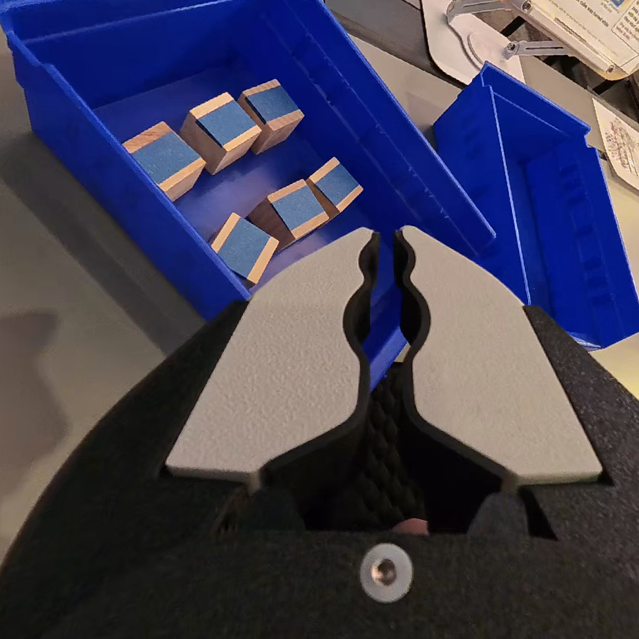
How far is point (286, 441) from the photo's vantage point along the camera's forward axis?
0.072 metres

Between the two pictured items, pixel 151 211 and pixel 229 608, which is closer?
pixel 229 608

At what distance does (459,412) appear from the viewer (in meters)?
0.072

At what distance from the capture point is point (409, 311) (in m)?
0.101

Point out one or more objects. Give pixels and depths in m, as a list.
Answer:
- paper sheet (630, 159): 0.820 m
- blue bin (100, 50): 0.281 m

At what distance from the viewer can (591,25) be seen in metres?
0.476

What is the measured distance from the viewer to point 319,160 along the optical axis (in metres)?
0.416

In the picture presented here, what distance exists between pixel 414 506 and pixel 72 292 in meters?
0.285

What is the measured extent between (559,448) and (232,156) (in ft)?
1.101

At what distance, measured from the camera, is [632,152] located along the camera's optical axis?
838 millimetres

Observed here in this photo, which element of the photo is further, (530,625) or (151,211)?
(151,211)

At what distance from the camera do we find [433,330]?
0.088 metres

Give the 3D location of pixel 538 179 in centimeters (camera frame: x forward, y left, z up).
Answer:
(58.0, -31.9, 20.3)

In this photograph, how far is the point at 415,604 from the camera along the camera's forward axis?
5.1 cm

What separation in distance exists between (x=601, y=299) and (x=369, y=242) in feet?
1.657

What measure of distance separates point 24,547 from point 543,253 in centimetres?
61.9

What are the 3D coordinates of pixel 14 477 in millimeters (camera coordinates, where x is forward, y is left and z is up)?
(277, 153, -78)
